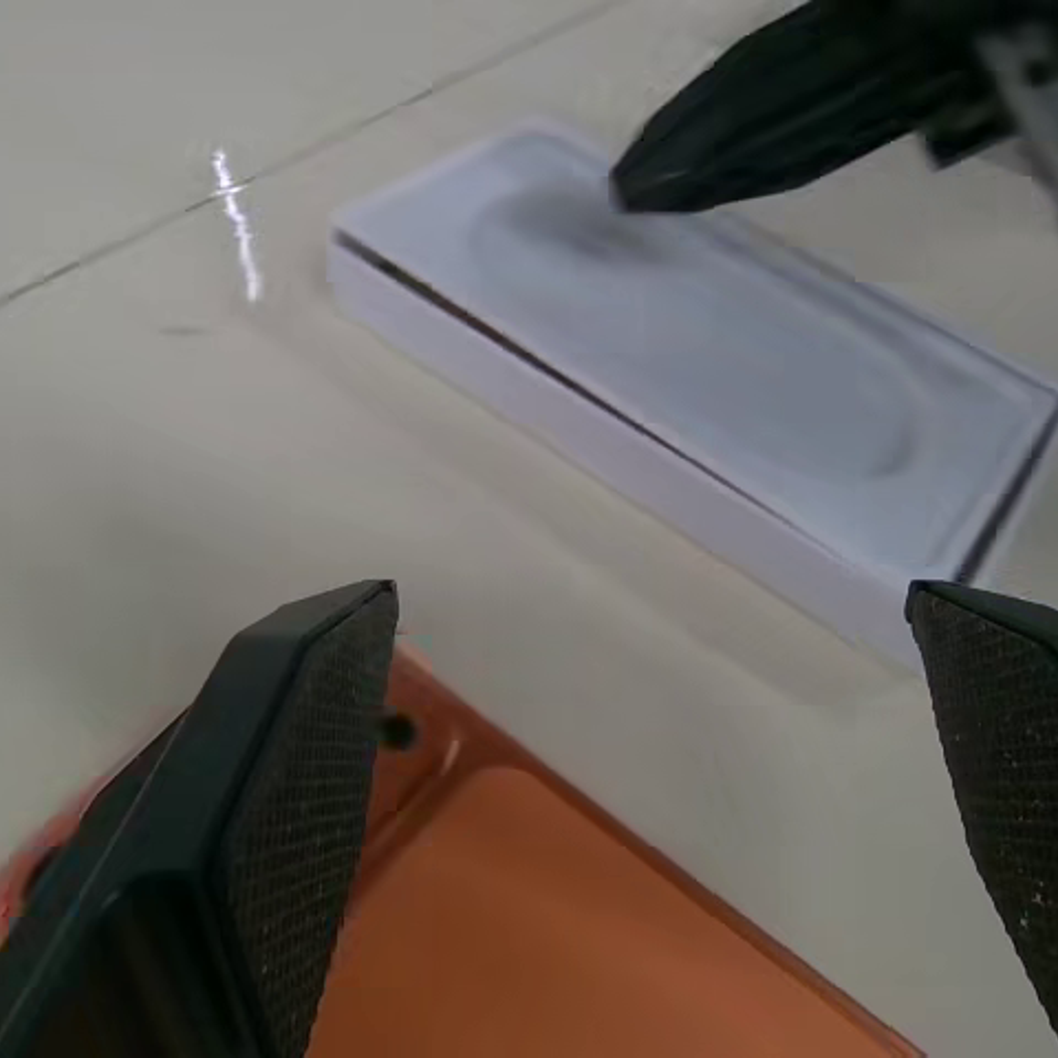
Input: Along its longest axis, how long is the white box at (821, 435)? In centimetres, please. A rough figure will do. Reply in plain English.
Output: Somewhere around 17 centimeters.
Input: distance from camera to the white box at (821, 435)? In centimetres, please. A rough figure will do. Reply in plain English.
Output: Around 19 centimeters.
